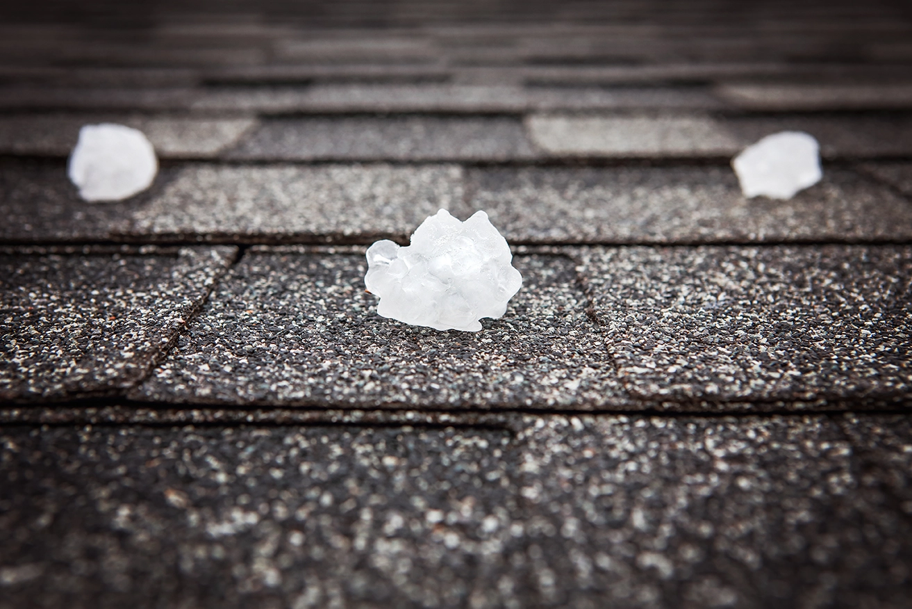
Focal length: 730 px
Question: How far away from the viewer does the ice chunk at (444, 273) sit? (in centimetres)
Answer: Roughly 25.3 cm.

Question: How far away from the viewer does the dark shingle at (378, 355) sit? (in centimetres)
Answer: Roughly 23.7 cm.

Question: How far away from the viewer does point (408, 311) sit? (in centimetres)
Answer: Roughly 25.2 cm.

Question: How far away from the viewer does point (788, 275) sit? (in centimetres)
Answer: Roughly 28.4 cm.

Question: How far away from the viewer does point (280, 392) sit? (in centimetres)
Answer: Roughly 22.0 cm.

